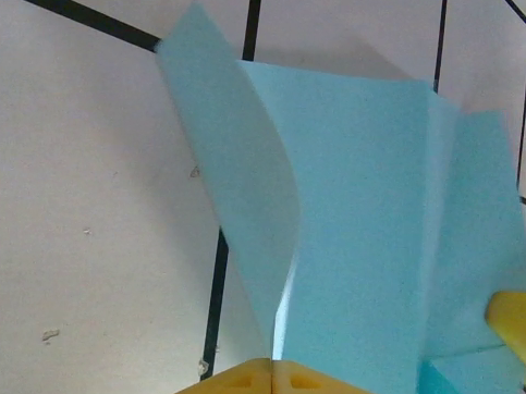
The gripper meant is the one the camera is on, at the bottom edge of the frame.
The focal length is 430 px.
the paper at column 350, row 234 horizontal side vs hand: right
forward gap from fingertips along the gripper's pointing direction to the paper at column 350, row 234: 6 centimeters
